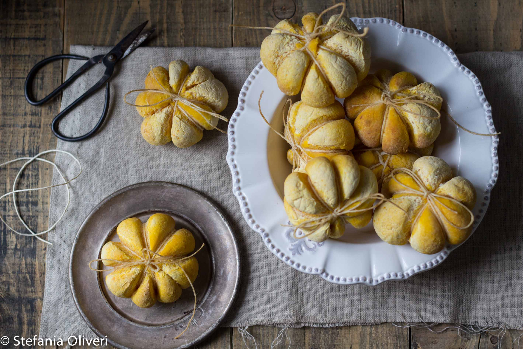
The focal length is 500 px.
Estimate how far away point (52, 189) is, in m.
0.566
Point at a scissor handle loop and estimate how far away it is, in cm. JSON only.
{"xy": [36, 70], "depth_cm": 58.0}
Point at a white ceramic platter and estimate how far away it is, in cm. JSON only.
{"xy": [361, 244], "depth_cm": 47.4}
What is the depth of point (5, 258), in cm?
57.3
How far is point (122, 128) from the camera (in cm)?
56.5
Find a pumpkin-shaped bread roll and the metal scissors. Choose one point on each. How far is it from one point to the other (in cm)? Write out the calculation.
Pumpkin-shaped bread roll: at (316, 58), depth ≈ 42.5 cm
Metal scissors: at (109, 70), depth ≈ 56.0 cm
Gap in the image plane ≈ 21.7 cm
Depth gap = 56.0 - 42.5 = 13.5 cm
Distance = sqrt(gap in the image plane^2 + depth gap^2) = sqrt(21.7^2 + 13.5^2) = 25.6 cm
